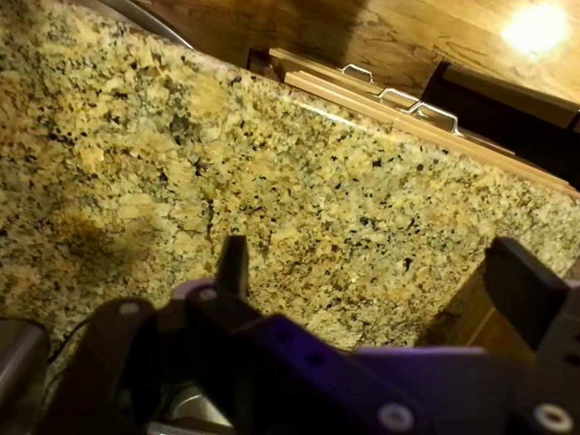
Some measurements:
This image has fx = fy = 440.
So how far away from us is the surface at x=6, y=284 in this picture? 0.602 m
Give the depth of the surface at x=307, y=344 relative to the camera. 0.090 m
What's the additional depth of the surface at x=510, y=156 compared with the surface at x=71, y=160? 0.154 m
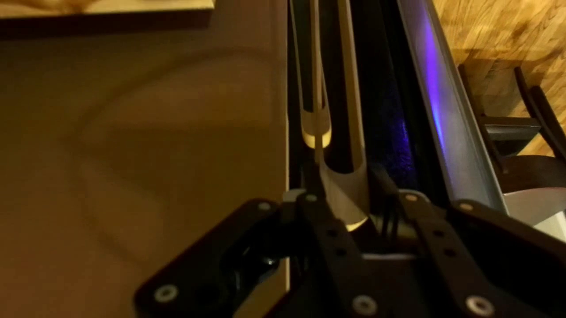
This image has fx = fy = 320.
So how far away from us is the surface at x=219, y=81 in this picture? 0.309 m
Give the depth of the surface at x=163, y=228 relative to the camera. 0.248 m
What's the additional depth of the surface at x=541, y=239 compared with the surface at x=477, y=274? 0.023 m
